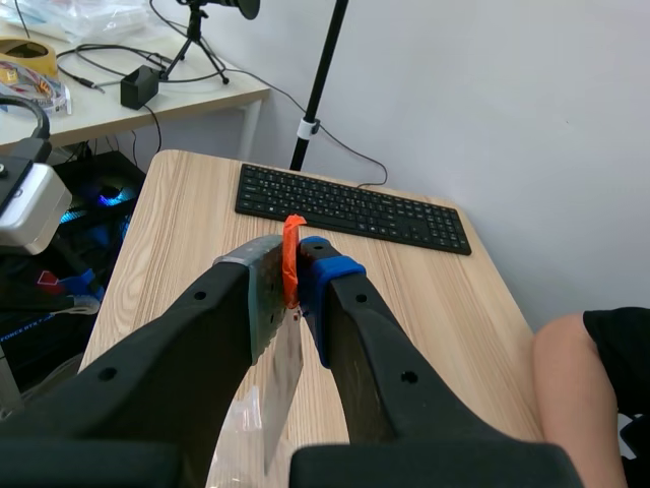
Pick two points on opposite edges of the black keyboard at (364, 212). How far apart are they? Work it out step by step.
True size ≈ 40.9 cm
Edge pixels: (238, 187), (465, 232)
Size in the image = √((465 - 238)² + (232 - 187)²) = 231 px
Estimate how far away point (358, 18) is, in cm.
77.3
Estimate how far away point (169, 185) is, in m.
0.605
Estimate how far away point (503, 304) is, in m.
0.634
